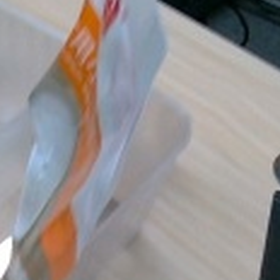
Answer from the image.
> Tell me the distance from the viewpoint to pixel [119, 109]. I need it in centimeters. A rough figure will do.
19 centimeters
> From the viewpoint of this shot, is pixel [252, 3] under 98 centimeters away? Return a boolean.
False
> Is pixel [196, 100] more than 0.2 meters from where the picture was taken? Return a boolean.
True
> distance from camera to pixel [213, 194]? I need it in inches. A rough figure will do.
15 inches
